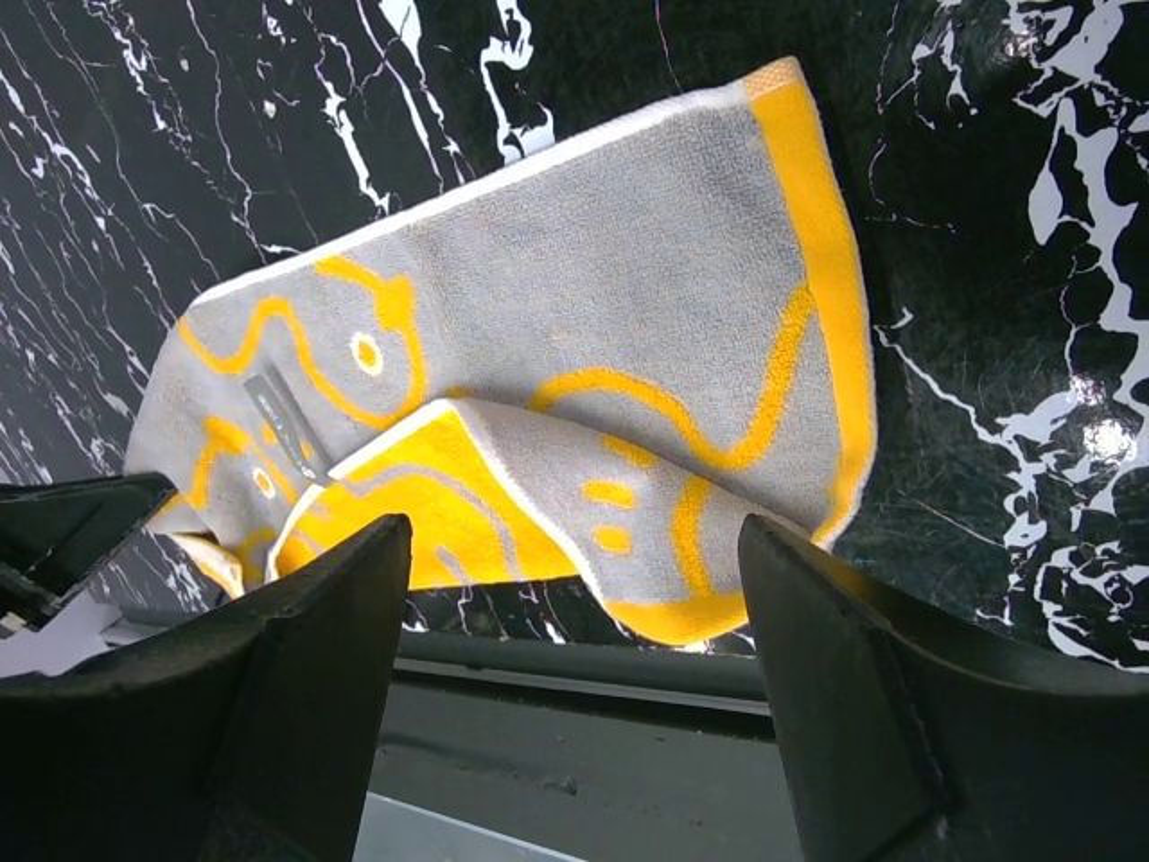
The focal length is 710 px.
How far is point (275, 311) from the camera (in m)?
0.316
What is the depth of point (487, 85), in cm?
21.7
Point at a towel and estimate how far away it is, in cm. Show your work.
Pixel: (593, 358)
Edge pixels: (433, 199), (602, 604)
Size in pixels = sqrt((602 - 433)**2 + (604 - 199)**2) = 439 px
Physical size ~ 15.4 cm
Distance from the camera = focal length * physical size / size in pixels = 710 * 15.4 / 439 = 24.9 cm
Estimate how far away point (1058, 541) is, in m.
0.192
